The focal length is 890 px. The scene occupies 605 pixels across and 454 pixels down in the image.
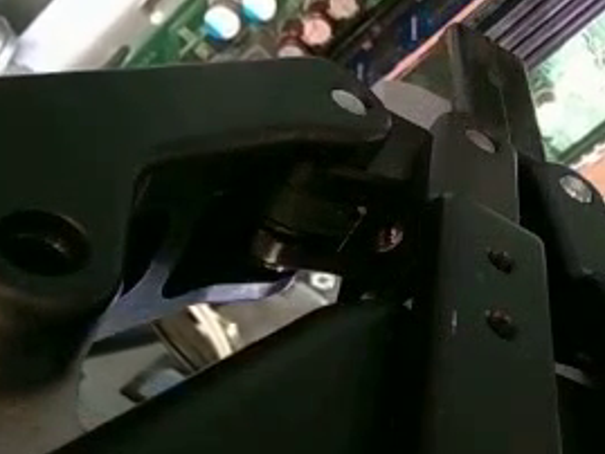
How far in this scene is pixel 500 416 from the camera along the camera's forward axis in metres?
0.073

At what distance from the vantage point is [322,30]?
0.196 metres

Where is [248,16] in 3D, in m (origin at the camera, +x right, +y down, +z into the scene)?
(-0.012, -0.048, 0.205)

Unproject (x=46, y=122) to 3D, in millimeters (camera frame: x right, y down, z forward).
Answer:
(-24, -10, 86)

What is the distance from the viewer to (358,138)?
10.6cm

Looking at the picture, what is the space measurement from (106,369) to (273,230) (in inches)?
7.98

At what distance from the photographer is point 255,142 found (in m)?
0.098

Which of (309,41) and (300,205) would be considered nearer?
(300,205)

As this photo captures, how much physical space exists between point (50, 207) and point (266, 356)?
0.072 ft

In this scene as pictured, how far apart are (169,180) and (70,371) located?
2.3cm

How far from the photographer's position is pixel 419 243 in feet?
0.321

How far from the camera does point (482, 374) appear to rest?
0.250 ft

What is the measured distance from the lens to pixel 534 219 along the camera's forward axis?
0.112m

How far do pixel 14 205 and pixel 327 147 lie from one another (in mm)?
39

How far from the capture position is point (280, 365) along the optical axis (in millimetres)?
79

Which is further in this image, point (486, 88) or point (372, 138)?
point (486, 88)

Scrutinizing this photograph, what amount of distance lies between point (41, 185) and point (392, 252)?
42mm

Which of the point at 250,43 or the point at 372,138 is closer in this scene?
the point at 372,138

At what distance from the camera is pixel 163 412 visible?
0.072m

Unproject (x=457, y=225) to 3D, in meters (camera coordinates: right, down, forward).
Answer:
(0.017, 0.000, 0.094)

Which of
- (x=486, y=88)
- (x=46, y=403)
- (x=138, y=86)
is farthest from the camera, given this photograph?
(x=486, y=88)

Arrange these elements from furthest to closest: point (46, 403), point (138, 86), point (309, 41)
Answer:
point (309, 41), point (138, 86), point (46, 403)
